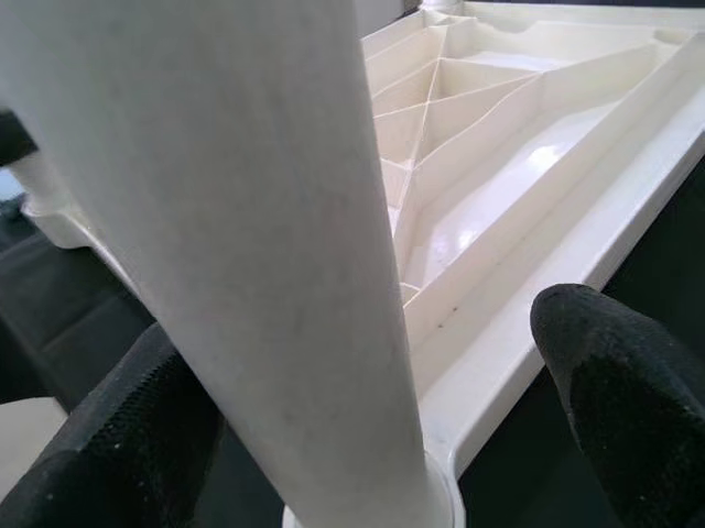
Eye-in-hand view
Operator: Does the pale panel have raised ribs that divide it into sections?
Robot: Yes, it does.
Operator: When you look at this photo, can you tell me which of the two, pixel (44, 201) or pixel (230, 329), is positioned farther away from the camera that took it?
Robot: Pixel (44, 201).
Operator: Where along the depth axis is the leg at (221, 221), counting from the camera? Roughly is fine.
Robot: 6 cm.
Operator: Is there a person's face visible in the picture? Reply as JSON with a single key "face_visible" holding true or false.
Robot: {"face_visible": false}
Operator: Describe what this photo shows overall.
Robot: A thick, pale post slants across the foreground, joined to a glossy off-white panel with raised ribs on its surface. Two dark, textured gripper fingers reach in from the lower corners. The surface behind them is dark.
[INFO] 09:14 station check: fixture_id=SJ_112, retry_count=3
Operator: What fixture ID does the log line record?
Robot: SJ_112
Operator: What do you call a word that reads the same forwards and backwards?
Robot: A palindrome
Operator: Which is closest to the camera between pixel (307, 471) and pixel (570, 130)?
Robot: Pixel (307, 471).
